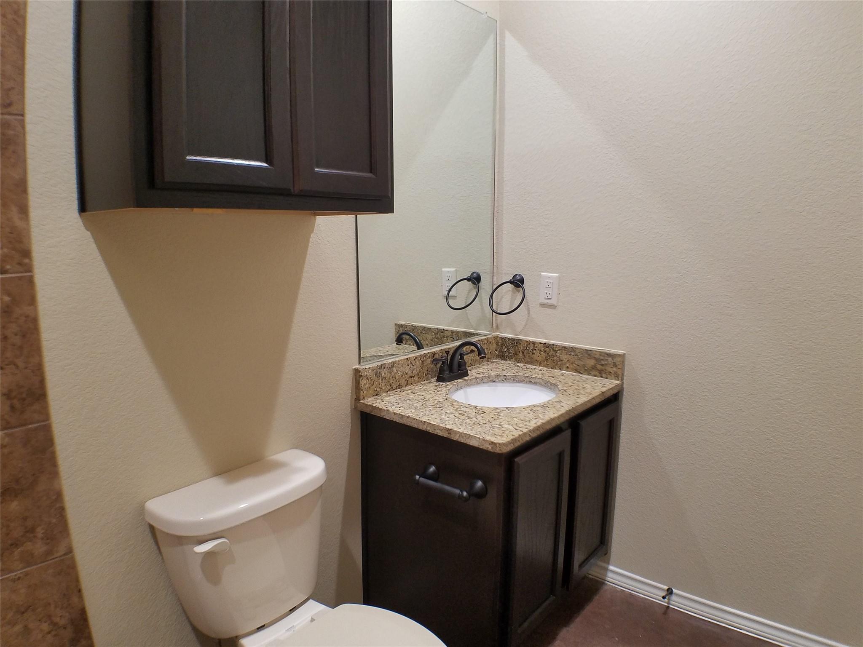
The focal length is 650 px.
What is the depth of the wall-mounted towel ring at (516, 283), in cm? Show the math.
Opposite edges: (514, 274), (514, 312)
Physical size ≈ 14.6 cm
Size in the image = 312 − 274 = 38 px
Distance = focal length × physical size ÷ size in the image = 650 × 14.6 ÷ 38 = 249.7 cm
